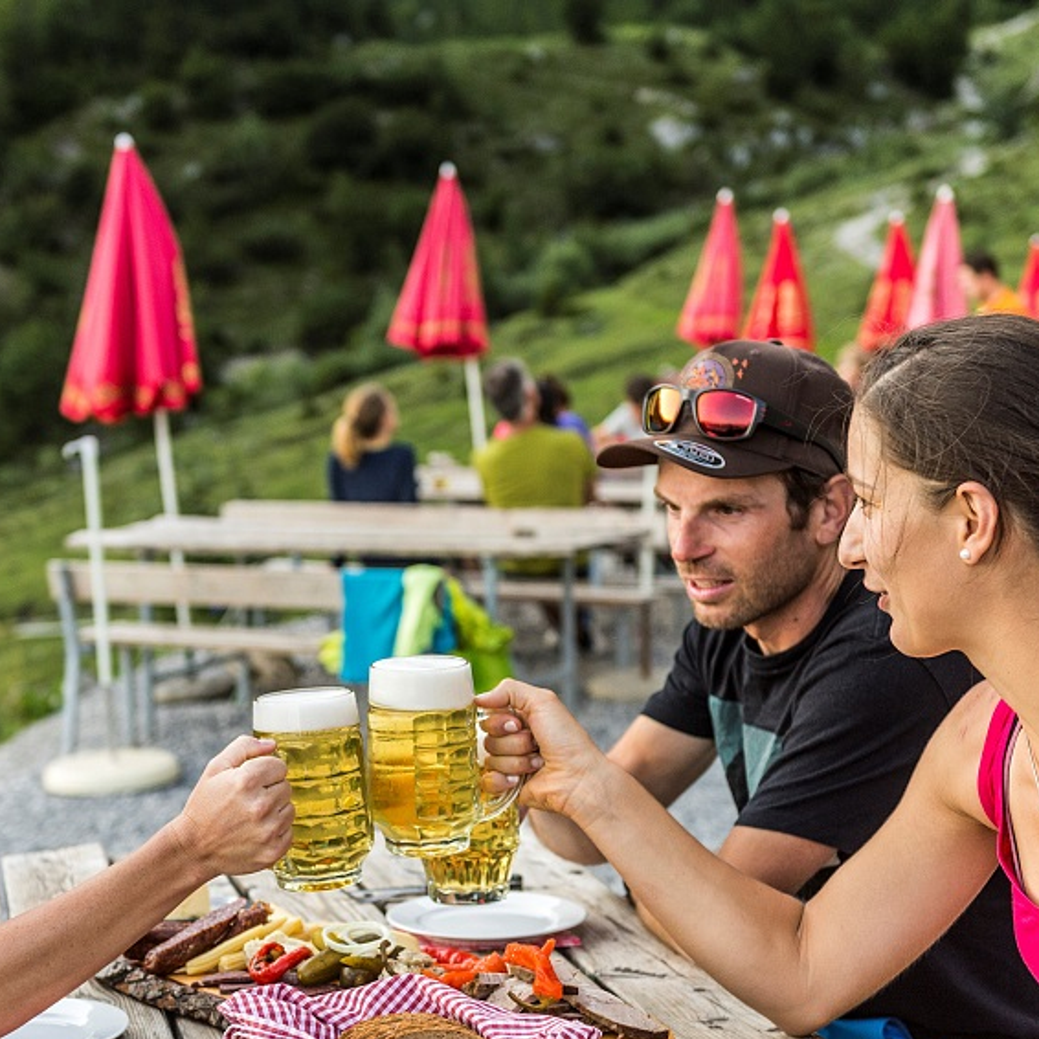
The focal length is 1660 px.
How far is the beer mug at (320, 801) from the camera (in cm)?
152.8
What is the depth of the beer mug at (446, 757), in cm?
156.5
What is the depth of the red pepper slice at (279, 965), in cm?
171.9
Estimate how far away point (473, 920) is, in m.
2.016
